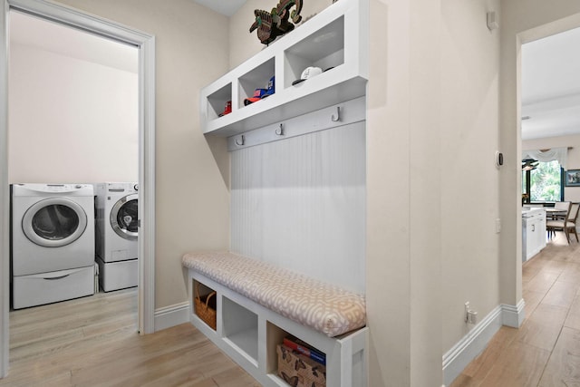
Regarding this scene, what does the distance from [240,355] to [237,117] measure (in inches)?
60.4

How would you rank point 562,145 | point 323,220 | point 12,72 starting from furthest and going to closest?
1. point 562,145
2. point 12,72
3. point 323,220

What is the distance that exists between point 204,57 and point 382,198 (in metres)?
2.05

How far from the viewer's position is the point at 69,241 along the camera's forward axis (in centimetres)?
295

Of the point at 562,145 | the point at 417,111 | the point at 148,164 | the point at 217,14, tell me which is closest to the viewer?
the point at 417,111

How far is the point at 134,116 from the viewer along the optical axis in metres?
3.98

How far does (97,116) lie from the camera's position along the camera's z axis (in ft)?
12.1

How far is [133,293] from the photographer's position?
3.14 metres

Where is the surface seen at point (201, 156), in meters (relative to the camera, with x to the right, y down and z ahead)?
(-0.76, -0.32, 2.48)

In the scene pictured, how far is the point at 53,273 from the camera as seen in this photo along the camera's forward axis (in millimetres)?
2846

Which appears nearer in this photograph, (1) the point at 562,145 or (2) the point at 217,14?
(2) the point at 217,14

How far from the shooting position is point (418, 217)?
1.23 metres

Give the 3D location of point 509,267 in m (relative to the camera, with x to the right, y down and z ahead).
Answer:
(1.71, 0.58, 2.26)

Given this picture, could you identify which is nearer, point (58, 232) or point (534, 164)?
point (58, 232)

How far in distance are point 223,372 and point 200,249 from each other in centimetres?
103

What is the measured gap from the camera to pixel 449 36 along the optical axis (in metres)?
1.67

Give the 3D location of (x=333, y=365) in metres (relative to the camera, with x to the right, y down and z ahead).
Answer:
(0.18, 0.73, 1.23)

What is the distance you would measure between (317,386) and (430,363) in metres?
0.53

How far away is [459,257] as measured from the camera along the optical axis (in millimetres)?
1755

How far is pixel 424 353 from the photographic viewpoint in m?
1.27

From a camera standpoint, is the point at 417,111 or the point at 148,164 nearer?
the point at 417,111

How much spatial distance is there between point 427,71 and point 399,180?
0.51 metres

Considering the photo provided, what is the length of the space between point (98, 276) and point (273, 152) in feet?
8.63
